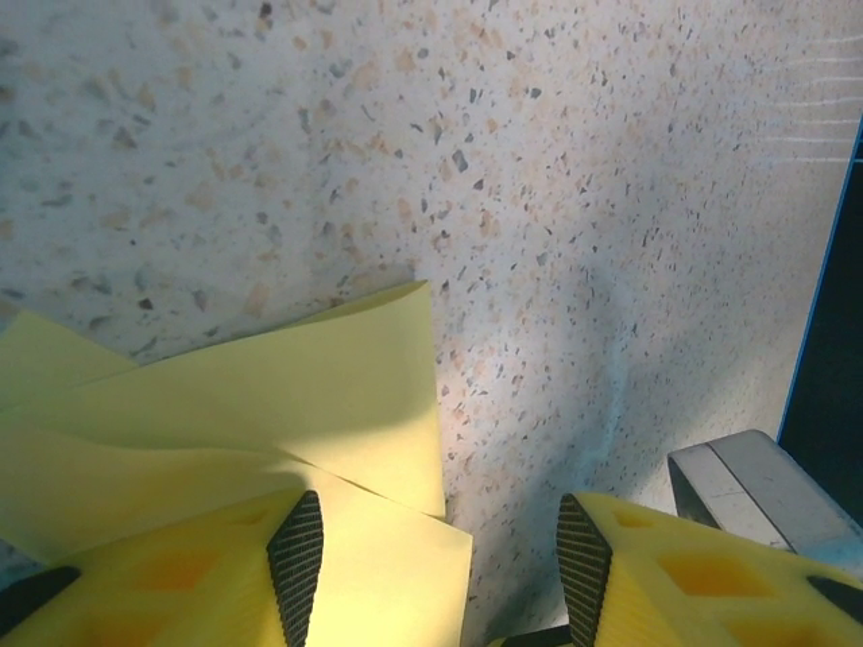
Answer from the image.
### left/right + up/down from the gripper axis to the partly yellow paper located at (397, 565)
Left by 0.4 in and down by 1.1 in

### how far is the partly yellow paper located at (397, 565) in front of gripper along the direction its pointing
0.5 in

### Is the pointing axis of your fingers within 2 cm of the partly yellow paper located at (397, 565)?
No

